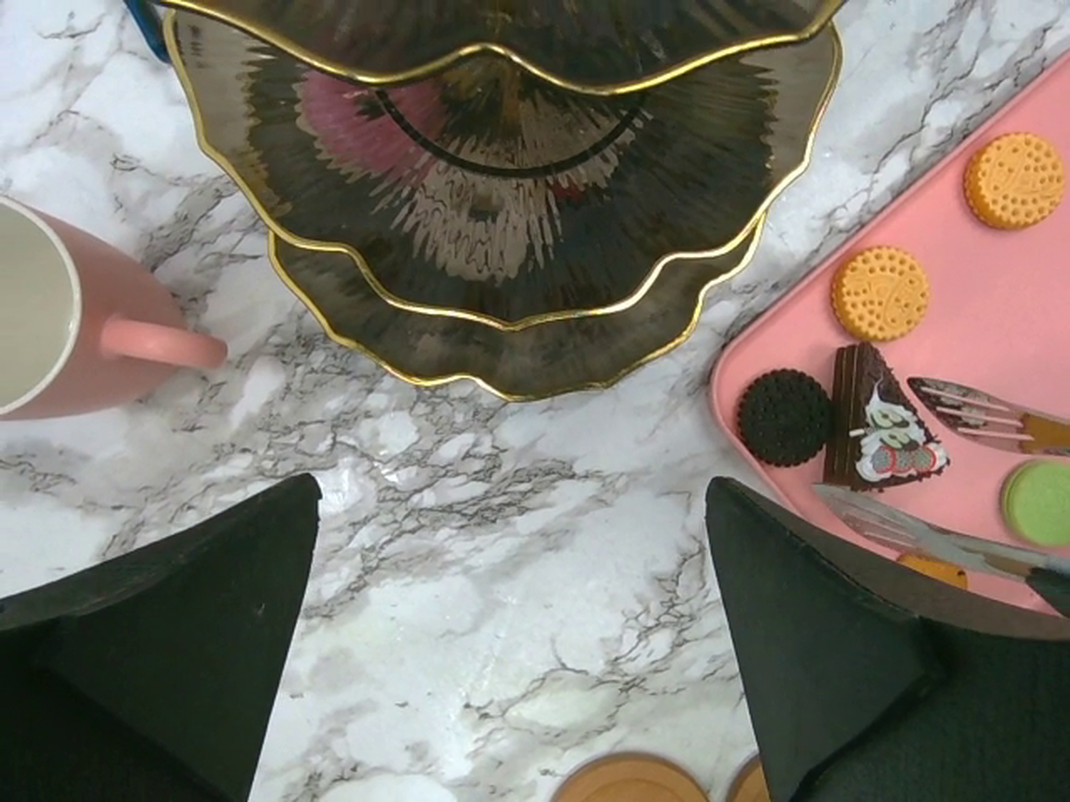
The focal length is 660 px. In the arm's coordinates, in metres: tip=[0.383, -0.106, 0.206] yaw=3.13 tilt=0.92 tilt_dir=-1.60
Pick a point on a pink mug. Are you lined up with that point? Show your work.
Pink mug: pixel (94, 335)
Going straight down, the gripper lands at: (516, 464)
Gap right in the image: about -0.153 m
Gap up in the image: about 0.049 m
Image right, in the arm's axes = (cos(yaw), sin(yaw)) = (cos(3.13), sin(3.13)) = (-1.000, 0.012)
Image up, in the arm's axes = (-sin(yaw), cos(yaw)) = (-0.012, -1.000)
Move = gap right * image right + gap up * image up = -0.153 * (-1.000, 0.012) + 0.049 * (-0.012, -1.000) = (0.152, -0.051) m
New position = tip + move = (0.383, -0.106) + (0.152, -0.051) = (0.535, -0.157) m
Distance to move = sqrt(0.152^2 + (-0.051)^2) = 0.160 m
Lined up (within 0.02 m)? 0.160 >= 0.02, so no
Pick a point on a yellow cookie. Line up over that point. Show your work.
Yellow cookie: pixel (881, 284)
Going straight down, the gripper lands at: (516, 464)
Gap right in the image: about 0.184 m
Gap up in the image: about 0.090 m
Image right, in the arm's axes = (cos(yaw), sin(yaw)) = (cos(3.13), sin(3.13)) = (-1.000, 0.012)
Image up, in the arm's axes = (-sin(yaw), cos(yaw)) = (-0.012, -1.000)
Move = gap right * image right + gap up * image up = 0.184 * (-1.000, 0.012) + 0.090 * (-0.012, -1.000) = (-0.185, -0.088) m
New position = tip + move = (0.383, -0.106) + (-0.185, -0.088) = (0.198, -0.194) m
Distance to move = sqrt((-0.185)^2 + (-0.088)^2) = 0.205 m
Lined up to begin with (within 0.02 m)? 0.205 >= 0.02, so no
